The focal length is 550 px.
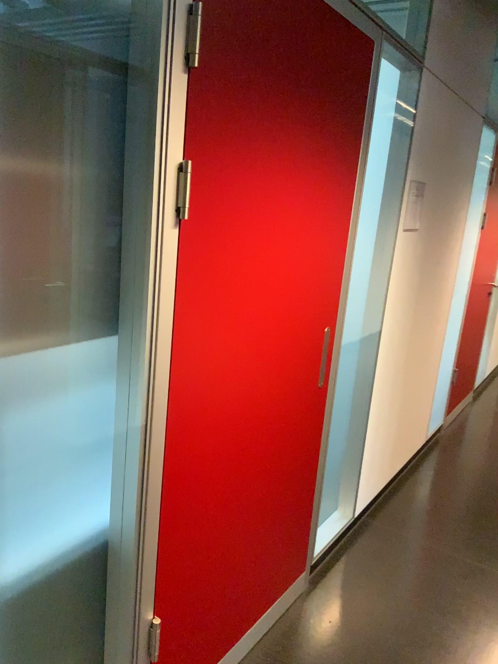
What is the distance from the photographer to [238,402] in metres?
1.58

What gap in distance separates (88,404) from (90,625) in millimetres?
590

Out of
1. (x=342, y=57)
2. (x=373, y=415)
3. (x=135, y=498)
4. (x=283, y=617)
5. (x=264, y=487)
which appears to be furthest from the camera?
(x=373, y=415)

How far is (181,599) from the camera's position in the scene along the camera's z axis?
5.03 ft

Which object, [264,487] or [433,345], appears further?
[433,345]

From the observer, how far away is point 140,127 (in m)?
1.12

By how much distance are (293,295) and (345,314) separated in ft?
1.85

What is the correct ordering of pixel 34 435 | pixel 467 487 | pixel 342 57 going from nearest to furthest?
pixel 34 435, pixel 342 57, pixel 467 487

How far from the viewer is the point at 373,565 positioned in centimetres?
249

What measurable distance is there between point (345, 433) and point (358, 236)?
93 centimetres

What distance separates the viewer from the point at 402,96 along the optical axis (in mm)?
2326

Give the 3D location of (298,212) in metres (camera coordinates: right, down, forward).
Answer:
(0.15, -0.33, 1.64)

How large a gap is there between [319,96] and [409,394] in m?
2.07

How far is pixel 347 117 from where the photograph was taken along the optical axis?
5.89 ft

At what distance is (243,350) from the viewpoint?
1545 mm

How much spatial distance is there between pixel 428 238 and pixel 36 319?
2.29 meters

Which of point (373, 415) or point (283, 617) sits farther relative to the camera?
point (373, 415)

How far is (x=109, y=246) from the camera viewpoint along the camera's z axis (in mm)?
1194

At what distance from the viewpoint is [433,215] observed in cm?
285

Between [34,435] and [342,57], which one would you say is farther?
[342,57]

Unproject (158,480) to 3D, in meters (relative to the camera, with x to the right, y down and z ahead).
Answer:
(-0.21, 0.37, 1.32)

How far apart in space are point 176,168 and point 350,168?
0.91 m

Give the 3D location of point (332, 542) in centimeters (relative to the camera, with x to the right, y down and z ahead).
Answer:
(40, 103, 261)
